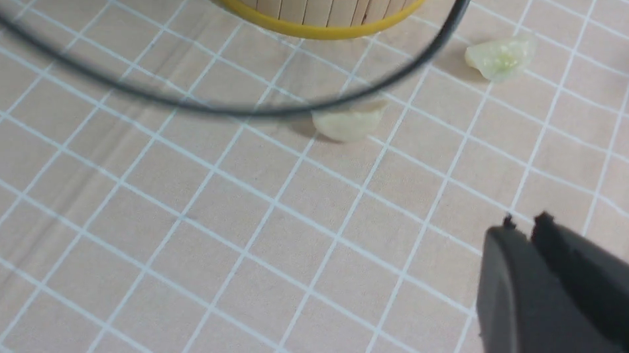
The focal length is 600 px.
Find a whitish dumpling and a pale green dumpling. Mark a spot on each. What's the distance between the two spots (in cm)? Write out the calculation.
Whitish dumpling: pixel (346, 125), depth ≈ 42.9 cm
Pale green dumpling: pixel (500, 59), depth ≈ 45.9 cm
Difference in the image plane ≈ 13.0 cm
Depth difference = 45.9 - 42.9 = 3.0 cm
Straight-line distance = √(difference in the image plane² + depth difference²) = √(13.0² + 3.0²) = 13.3 cm
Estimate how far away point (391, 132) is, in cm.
44.1
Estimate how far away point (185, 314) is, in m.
0.373
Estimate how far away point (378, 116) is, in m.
0.441
